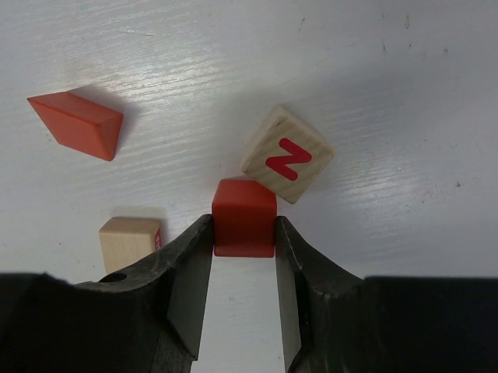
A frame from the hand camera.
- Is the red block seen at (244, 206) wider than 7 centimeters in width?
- no
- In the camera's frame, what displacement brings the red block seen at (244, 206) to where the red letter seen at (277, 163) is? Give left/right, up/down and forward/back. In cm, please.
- 1.4 centimeters to the right; 1.9 centimeters up; 0.9 centimeters back
